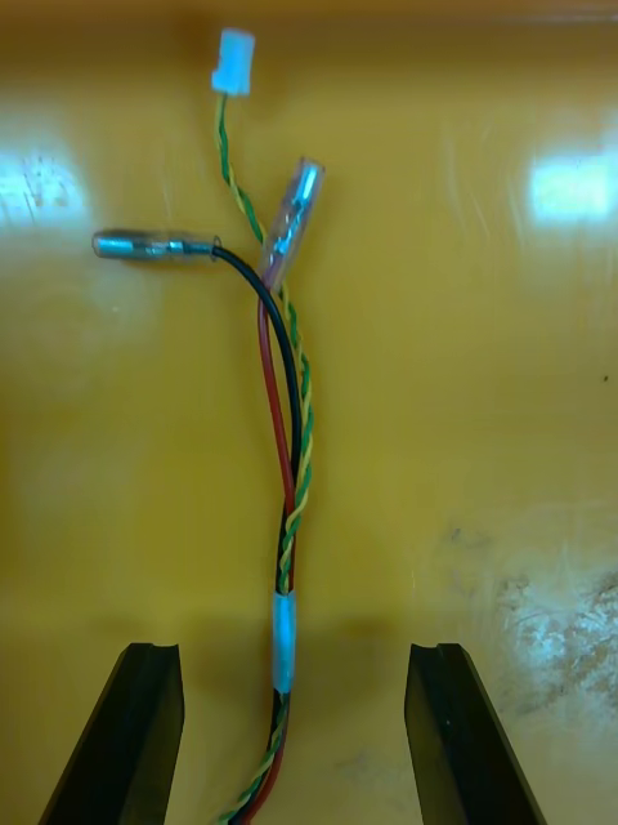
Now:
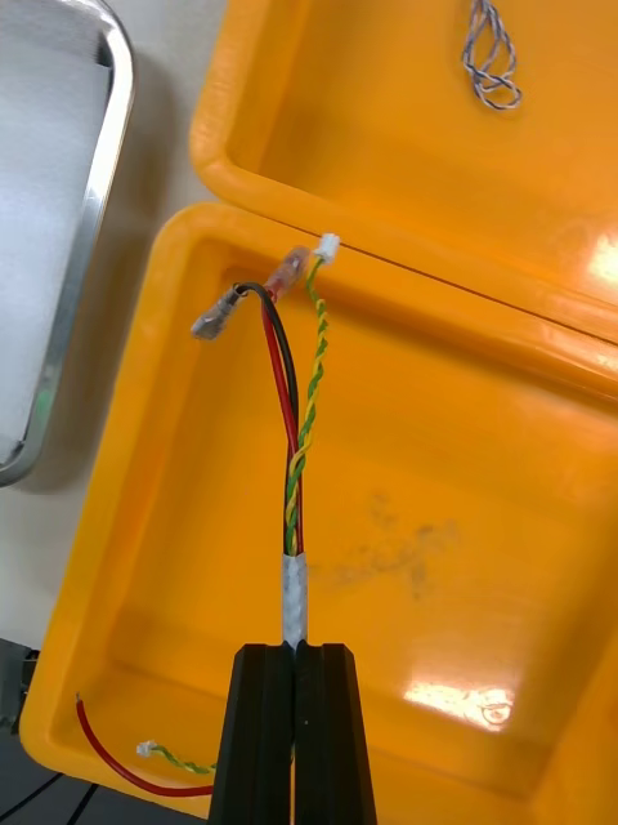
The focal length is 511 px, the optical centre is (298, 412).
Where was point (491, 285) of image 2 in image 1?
out of view
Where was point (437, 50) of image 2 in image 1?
out of view
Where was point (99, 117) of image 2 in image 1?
out of view
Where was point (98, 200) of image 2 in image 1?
out of view
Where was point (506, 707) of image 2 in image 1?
out of view
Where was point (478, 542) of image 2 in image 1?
out of view
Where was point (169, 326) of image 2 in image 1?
out of view
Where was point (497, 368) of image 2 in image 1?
out of view
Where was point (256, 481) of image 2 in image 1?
[137, 612]
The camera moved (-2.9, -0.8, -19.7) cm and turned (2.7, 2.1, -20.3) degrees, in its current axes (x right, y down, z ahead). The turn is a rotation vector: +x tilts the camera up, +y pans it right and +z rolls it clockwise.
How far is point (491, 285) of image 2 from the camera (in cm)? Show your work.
Match in image 1: out of view, so can't triangulate
Depth by eye ≈ 21.9 cm
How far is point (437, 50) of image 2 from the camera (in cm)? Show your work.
Match in image 1: out of view, so can't triangulate
Depth by eye ≈ 26.0 cm
